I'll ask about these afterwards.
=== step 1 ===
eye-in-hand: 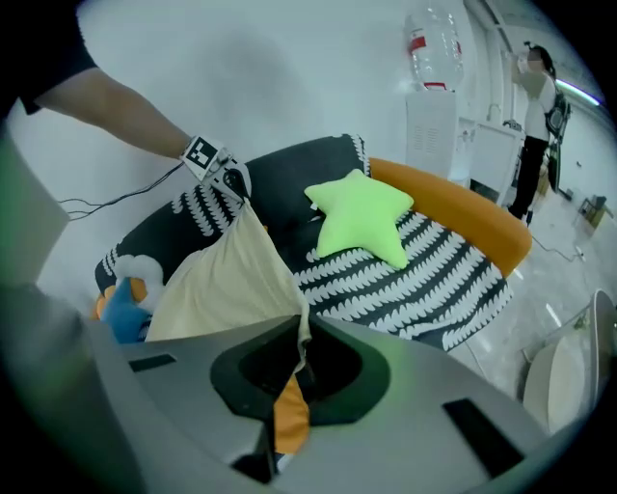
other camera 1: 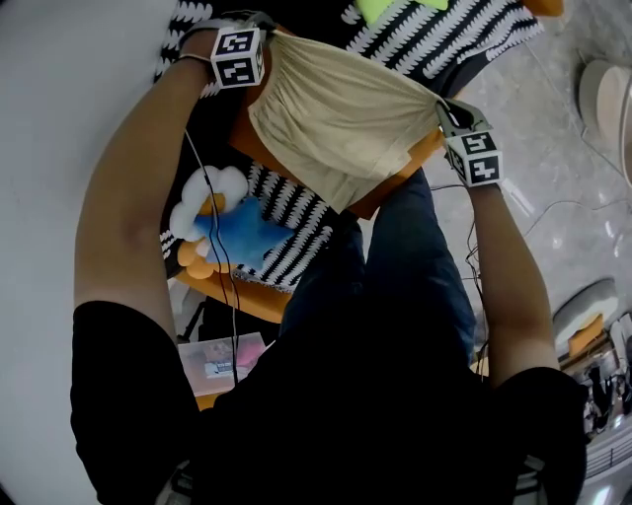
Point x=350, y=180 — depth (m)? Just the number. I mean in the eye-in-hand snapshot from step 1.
0.413
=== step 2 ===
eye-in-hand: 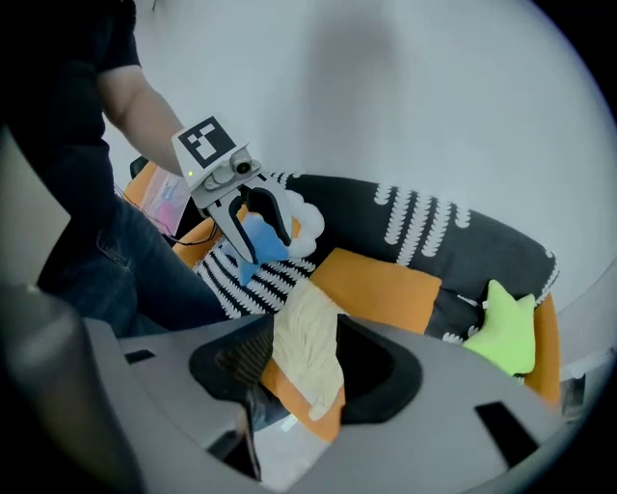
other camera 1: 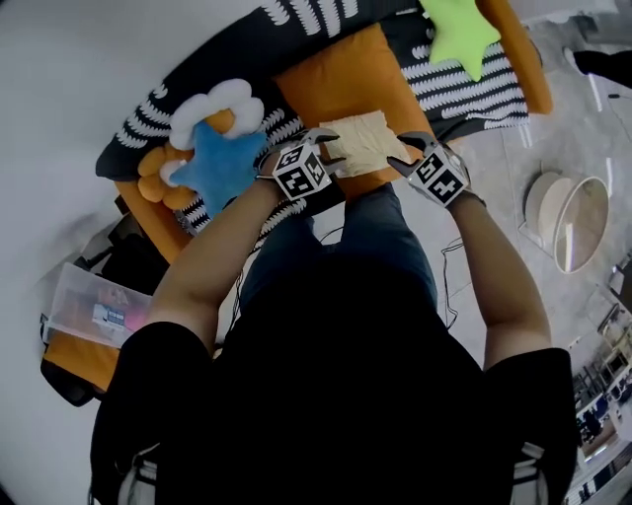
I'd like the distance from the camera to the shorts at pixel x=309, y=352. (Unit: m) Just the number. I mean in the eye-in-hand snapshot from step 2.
0.261
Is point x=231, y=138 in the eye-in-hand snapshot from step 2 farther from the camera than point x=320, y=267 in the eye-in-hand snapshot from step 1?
no
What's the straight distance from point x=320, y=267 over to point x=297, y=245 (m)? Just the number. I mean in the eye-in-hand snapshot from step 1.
0.127
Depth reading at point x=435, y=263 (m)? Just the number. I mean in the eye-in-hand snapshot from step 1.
0.294
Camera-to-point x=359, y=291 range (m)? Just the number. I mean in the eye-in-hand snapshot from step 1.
0.311
